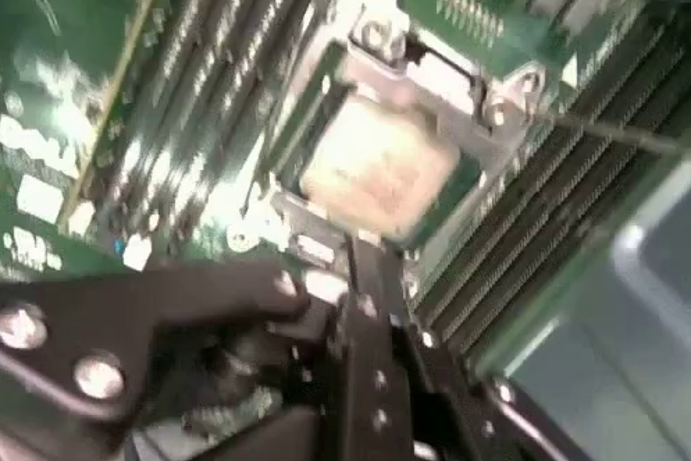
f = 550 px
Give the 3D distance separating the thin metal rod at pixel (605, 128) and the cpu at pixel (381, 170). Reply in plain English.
Around 0.076 m.

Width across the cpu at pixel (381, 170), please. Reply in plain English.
0.043 m wide.

